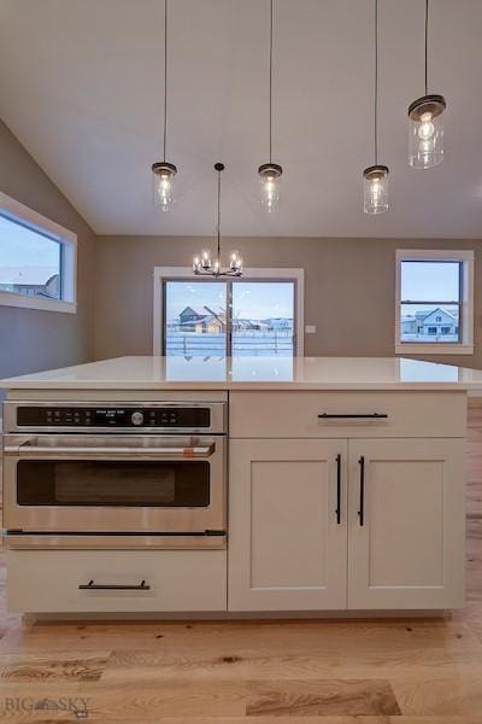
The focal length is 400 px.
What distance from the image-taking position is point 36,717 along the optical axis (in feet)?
3.53

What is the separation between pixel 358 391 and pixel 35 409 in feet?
3.41

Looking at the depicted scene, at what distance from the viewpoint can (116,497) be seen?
131cm

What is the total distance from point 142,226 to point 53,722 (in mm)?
5516

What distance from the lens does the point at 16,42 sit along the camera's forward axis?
3.16 meters

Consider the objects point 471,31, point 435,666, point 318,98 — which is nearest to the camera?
point 435,666

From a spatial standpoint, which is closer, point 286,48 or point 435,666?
point 435,666

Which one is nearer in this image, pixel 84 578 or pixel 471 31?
pixel 84 578

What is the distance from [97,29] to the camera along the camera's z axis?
303 centimetres

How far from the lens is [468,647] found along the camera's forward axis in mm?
1313

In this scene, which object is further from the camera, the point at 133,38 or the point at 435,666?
the point at 133,38

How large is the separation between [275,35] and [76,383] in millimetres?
3218

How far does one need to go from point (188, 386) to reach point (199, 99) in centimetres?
340

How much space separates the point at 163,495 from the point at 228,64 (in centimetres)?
350

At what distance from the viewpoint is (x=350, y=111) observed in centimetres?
375

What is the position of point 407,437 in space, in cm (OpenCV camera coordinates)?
(55, 25, 132)

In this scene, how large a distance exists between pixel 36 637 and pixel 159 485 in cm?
67

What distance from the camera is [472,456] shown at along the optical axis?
10.9 feet

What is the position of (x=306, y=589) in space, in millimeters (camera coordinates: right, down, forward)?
(220, 760, 1338)

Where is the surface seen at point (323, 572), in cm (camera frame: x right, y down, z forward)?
(28, 70, 134)

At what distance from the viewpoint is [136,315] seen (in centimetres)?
600

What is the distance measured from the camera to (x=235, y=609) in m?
1.34

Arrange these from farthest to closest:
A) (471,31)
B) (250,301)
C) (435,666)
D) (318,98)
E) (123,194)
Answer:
1. (250,301)
2. (123,194)
3. (318,98)
4. (471,31)
5. (435,666)
